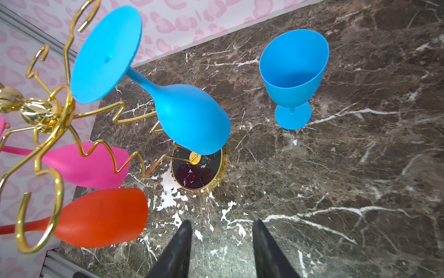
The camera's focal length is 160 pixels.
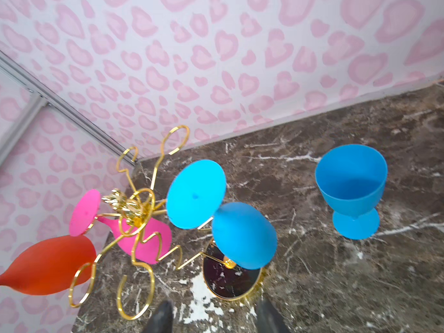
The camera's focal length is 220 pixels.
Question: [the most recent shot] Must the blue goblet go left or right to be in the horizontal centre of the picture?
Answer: left

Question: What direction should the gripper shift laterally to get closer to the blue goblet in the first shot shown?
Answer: right

